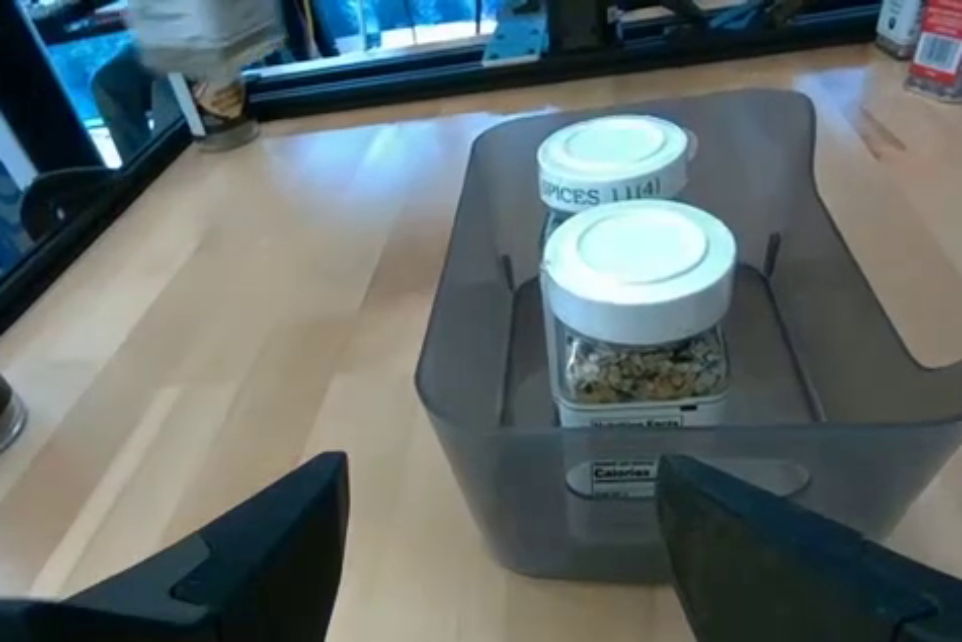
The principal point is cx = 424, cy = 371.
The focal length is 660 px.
Q1. Estimate the position of the white-lidded jar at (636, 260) with respect to the gripper's fingertips: three numbers x, y, z in millimetres, camera axes x right, y down, z forward.
A1. (39, -45, 43)

